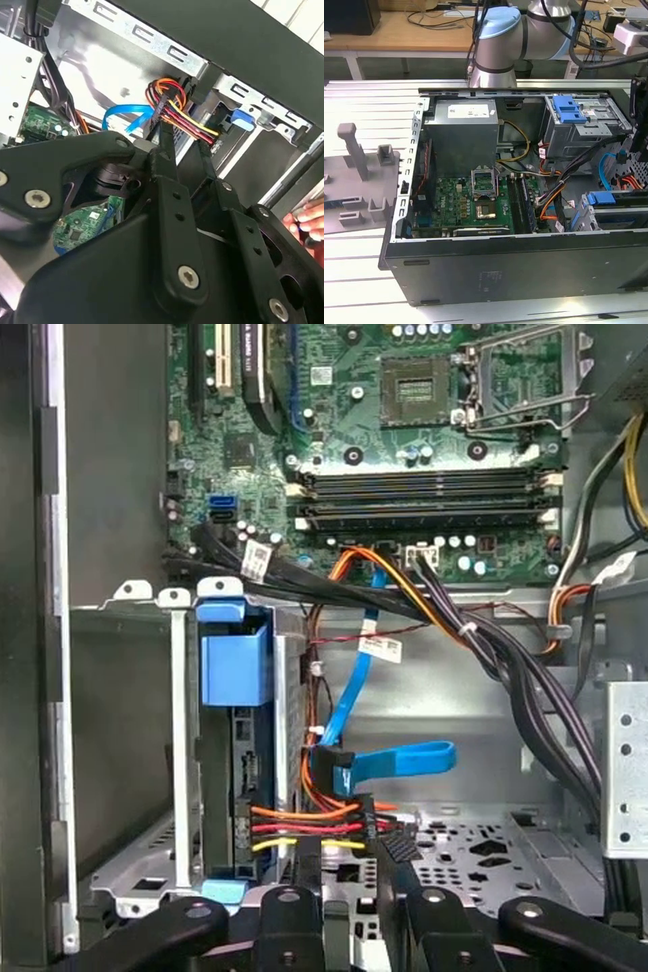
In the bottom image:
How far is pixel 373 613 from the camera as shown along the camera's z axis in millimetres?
295

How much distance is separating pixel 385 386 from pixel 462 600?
5.53 inches

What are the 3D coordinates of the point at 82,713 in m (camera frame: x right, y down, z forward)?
(-0.109, 0.030, 0.239)

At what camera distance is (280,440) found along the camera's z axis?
340 millimetres

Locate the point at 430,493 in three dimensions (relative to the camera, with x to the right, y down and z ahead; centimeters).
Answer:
(6.4, -9.3, 32.3)

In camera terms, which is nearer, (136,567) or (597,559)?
(136,567)

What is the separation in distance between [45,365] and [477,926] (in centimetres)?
22.8

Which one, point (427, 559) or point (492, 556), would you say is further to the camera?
point (492, 556)

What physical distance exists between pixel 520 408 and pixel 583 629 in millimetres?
139

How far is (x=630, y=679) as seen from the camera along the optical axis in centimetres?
23.7

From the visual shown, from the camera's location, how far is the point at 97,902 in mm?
200

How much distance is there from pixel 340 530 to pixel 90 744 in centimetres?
18.7

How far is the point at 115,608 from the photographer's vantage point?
214 millimetres

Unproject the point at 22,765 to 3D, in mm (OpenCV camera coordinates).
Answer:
(-110, 43, 192)

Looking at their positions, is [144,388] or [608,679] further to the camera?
[144,388]

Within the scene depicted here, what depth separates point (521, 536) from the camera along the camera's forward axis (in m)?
0.326

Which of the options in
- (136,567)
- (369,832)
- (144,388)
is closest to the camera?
(369,832)

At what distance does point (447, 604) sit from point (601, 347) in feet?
0.522

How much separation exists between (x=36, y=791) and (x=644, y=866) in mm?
242

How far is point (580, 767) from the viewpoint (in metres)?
0.229

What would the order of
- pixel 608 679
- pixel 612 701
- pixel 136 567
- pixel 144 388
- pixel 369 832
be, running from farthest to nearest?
pixel 144 388 > pixel 136 567 > pixel 608 679 > pixel 369 832 > pixel 612 701

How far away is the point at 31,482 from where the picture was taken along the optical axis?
0.624 feet

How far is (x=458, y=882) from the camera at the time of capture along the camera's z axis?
0.257 metres
